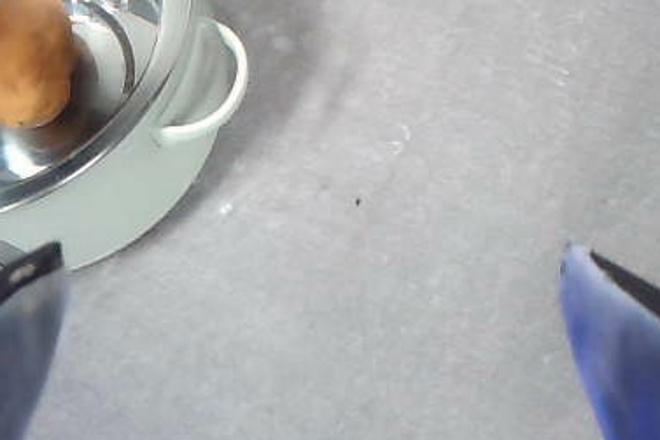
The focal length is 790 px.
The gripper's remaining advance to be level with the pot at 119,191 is 26 cm.
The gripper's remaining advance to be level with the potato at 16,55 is 31 cm.
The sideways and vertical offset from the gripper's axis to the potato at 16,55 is 17 cm to the left and 6 cm down.
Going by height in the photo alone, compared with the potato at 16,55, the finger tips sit lower.
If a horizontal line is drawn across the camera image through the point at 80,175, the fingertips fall below it.
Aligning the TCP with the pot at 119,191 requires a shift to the left.
